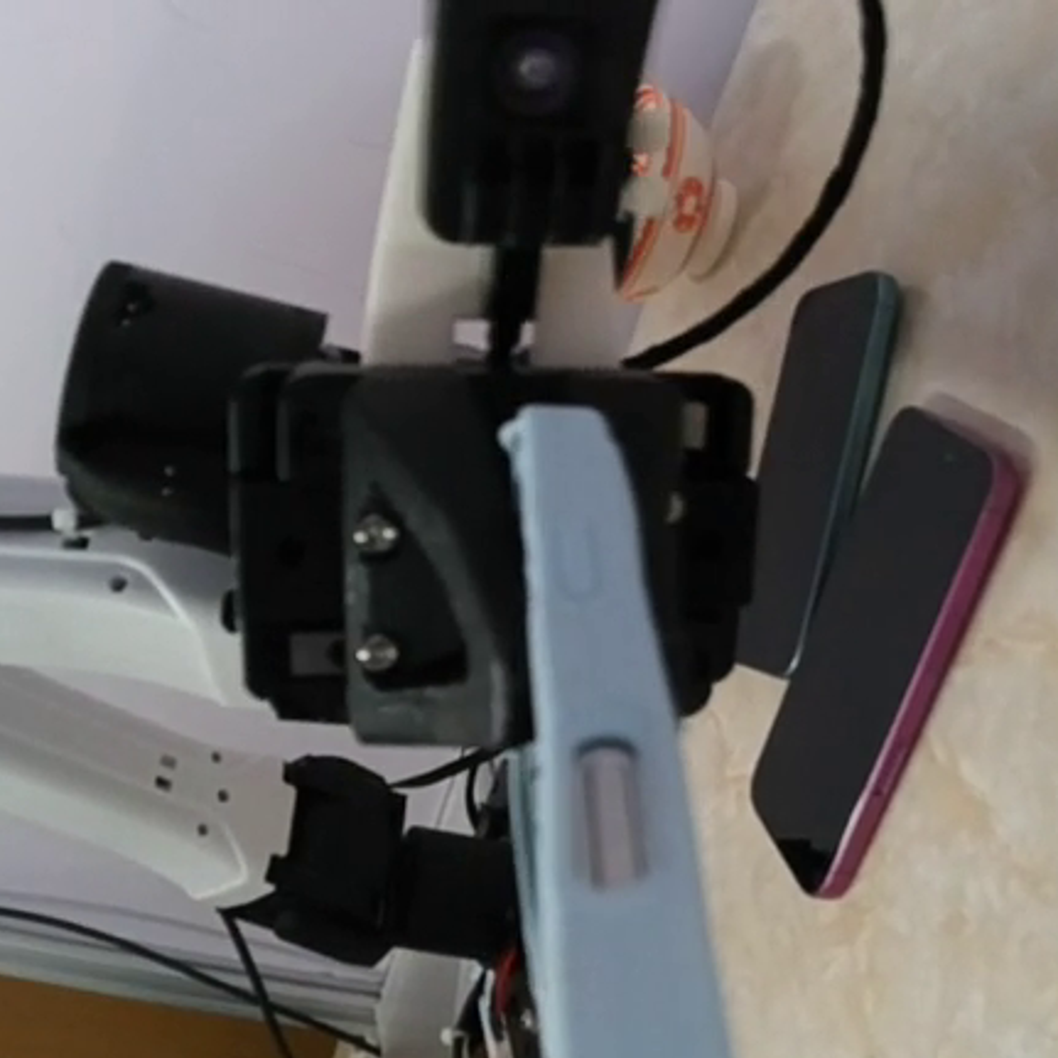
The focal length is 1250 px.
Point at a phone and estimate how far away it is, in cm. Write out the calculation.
Pixel: (921, 541)
Edges: (785, 858), (968, 434)
Size in the image = sqrt((968 - 785)^2 + (858 - 434)^2) = 462 px
Physical size ≈ 14.4 cm
Depth = focal length * physical size / size in the image = 1250 * 14.4 / 462 = 39.0 cm
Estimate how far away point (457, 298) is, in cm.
23.3
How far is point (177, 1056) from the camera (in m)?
1.632
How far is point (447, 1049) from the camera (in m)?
0.692
